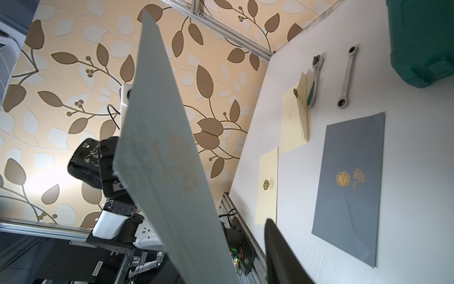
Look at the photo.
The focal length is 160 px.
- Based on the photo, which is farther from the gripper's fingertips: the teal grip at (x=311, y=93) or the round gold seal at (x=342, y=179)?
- The teal grip.
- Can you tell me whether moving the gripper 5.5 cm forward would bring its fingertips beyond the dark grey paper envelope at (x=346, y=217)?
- No.
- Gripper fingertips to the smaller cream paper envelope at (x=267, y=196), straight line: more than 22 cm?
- Yes.
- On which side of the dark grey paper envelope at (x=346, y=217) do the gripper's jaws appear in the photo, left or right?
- Left.
